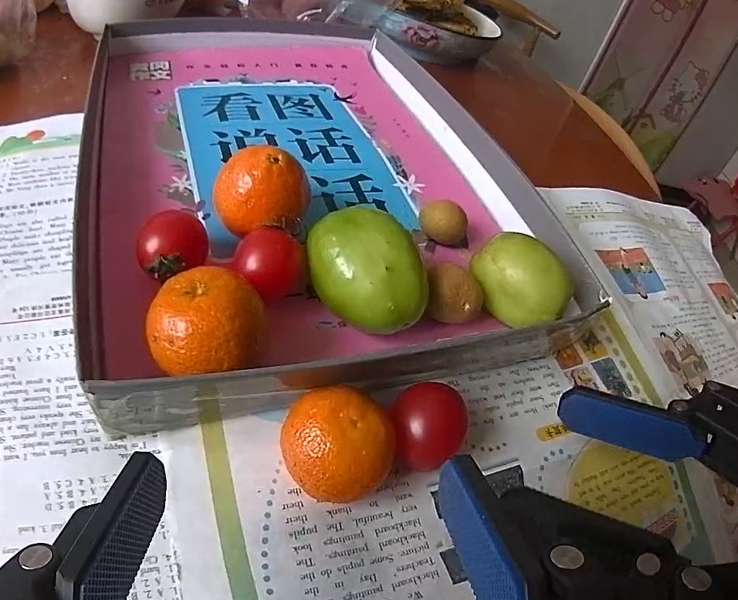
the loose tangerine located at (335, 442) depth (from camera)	14 cm
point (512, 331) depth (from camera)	18 cm
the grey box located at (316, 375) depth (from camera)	15 cm
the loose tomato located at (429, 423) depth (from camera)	16 cm
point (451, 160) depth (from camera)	31 cm
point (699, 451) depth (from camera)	14 cm
